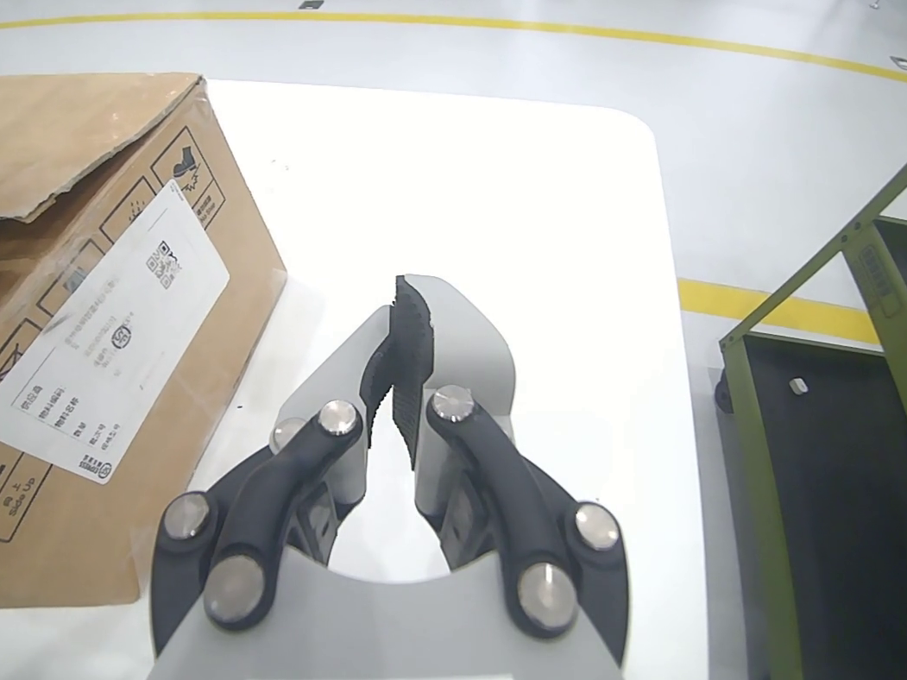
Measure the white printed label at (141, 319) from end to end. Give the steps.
Physical size ≈ 12.8 cm
Endpoints: (34, 455), (208, 237)
Size in pixels = √((208 − 34)² + (455 − 237)²) = 279 px
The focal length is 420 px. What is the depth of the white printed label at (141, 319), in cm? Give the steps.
Distance = focal length × physical size / size in pixels = 420 × 12.8 / 279 = 19.3 cm
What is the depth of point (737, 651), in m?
0.643
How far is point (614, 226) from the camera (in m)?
0.349
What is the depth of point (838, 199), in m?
1.174
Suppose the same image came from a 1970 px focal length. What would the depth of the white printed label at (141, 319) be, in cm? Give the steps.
Distance = focal length × physical size / size in pixels = 1970 × 12.8 / 279 = 90.4 cm
